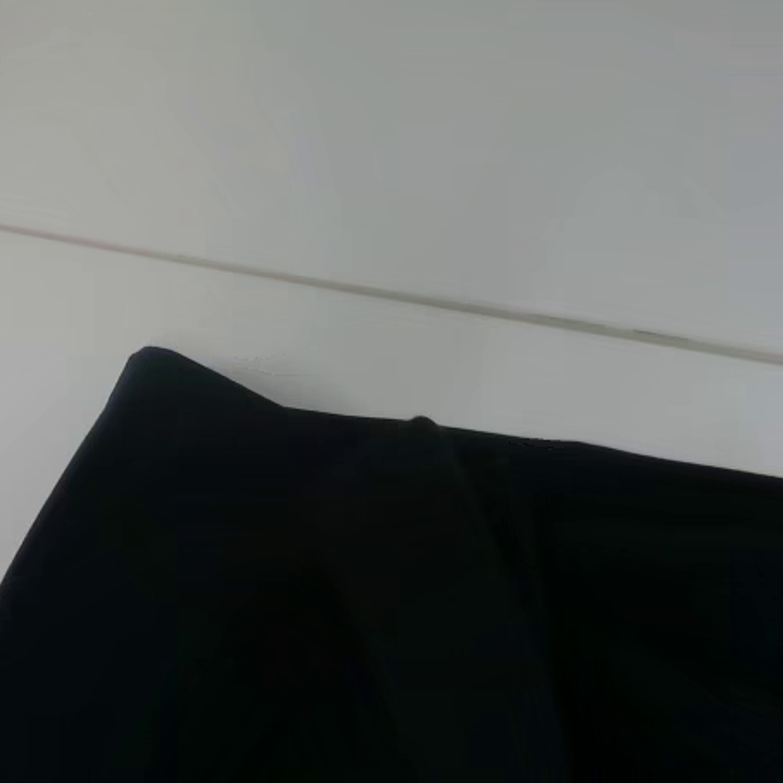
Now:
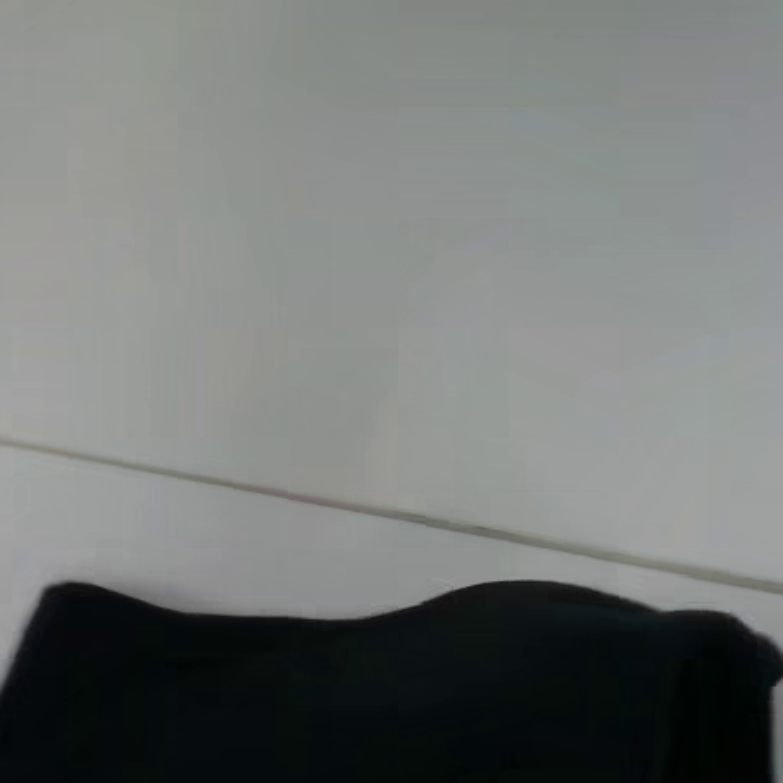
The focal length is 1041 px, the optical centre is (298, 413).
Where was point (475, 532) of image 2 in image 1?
[647, 337]
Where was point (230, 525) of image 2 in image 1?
[355, 330]
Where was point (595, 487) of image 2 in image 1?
out of view
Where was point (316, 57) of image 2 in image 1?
out of view
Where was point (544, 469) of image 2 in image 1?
[732, 269]
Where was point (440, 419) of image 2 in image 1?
[604, 216]
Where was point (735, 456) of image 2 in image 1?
out of view
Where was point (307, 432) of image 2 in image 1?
[444, 231]
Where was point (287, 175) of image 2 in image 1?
out of view
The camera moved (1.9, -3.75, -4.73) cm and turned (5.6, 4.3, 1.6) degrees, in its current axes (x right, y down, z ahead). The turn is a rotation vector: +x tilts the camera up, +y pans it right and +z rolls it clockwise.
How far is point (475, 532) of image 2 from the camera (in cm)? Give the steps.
In image 1: (647, 337)
Lens distortion: small
With the camera's turn undone = (647, 337) rotated by (-5.6, -4.3, -1.6) degrees = (560, 431)
Parallax in y = 431 - 532 = -101 px
Pixels from centre = 431 - 413 = 18 px
Depth = (focal length * move down - pixels from centre * move ahead) / parallax = (1041 * (-3.75) - 18 * (-4.73)) / (-101) = (-3903.75 - (-85.14)) / (-101) = -3818.61 / (-101) = 37.8 cm
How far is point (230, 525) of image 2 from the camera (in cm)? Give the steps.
In image 1: (355, 330)
Lens distortion: small
With the camera's turn undone = (355, 330) rotated by (-5.6, -4.3, -1.6) degrees = (276, 432)
Parallax in y = 432 - 525 = -93 px
Pixels from centre = 432 - 413 = 19 px
Depth = (focal length * move down - pixels from centre * move ahead) / parallax = (1041 * (-3.75) - 19 * (-4.73)) / (-93) = (-3903.75 - (-89.87)) / (-93) = -3813.88 / (-93) = 41.0 cm
